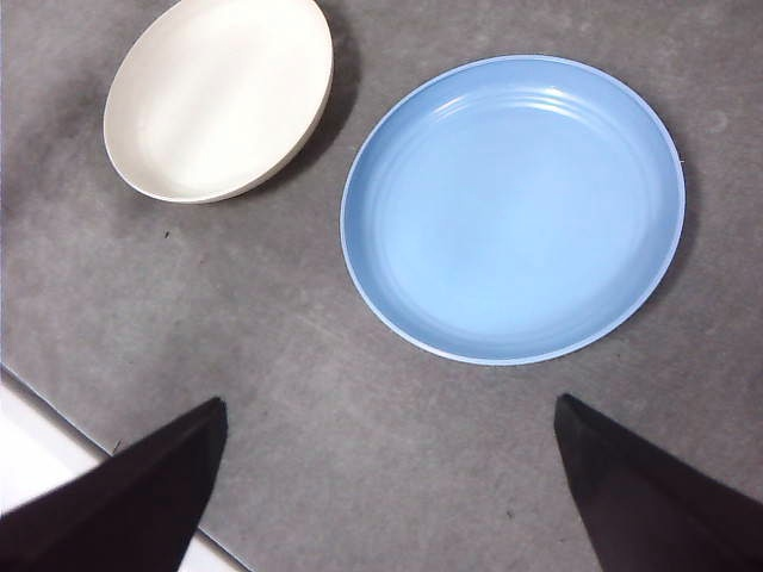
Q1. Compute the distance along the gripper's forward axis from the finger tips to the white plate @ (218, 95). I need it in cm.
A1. 35.8cm along the approach axis.

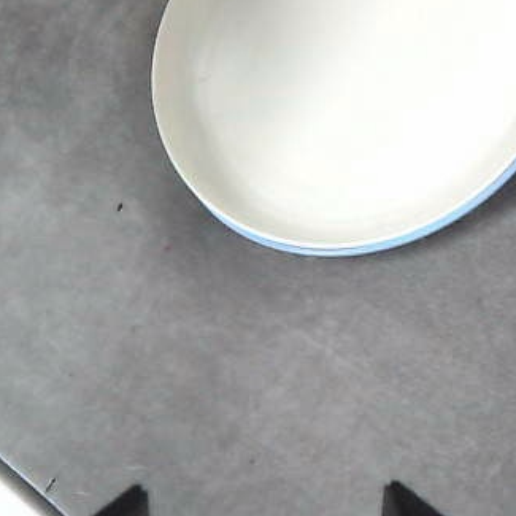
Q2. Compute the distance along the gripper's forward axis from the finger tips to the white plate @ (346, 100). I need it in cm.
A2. 28.2cm along the approach axis.

